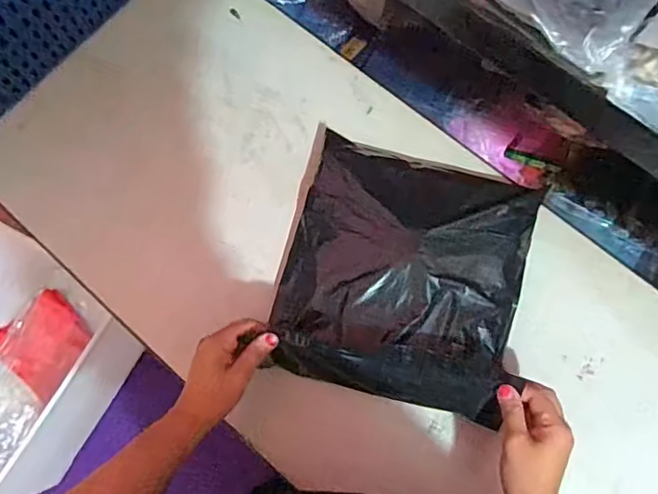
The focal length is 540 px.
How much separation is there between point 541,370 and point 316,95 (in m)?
0.45

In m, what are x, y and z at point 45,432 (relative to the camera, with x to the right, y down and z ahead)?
(-0.542, 0.356, 1.063)

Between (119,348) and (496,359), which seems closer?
(496,359)

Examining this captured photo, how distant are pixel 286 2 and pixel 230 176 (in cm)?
75.2

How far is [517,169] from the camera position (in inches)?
42.57

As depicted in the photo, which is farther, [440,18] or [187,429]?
[440,18]

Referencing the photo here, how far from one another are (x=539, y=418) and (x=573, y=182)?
28.29 inches

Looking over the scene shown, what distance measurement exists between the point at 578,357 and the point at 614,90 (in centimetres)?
30.2

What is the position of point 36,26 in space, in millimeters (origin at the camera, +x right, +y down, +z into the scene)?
(-355, -268, 674)

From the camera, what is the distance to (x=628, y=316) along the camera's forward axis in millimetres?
611

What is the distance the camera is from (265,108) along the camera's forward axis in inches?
28.26

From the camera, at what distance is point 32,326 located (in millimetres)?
1335

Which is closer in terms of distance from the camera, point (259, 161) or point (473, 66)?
point (259, 161)

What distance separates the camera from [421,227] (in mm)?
592

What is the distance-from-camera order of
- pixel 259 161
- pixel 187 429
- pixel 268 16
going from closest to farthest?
pixel 187 429 → pixel 259 161 → pixel 268 16

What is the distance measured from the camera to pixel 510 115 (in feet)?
3.49

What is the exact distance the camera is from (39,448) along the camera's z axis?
1.07 meters

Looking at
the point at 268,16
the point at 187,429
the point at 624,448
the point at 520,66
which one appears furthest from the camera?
the point at 520,66

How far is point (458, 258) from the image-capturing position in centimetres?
58.8

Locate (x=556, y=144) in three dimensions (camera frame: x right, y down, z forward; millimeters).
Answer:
(462, -209, 1069)

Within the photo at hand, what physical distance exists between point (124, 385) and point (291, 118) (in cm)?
88.6

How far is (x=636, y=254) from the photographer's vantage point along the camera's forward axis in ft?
3.49

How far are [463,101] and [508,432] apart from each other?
2.487 ft
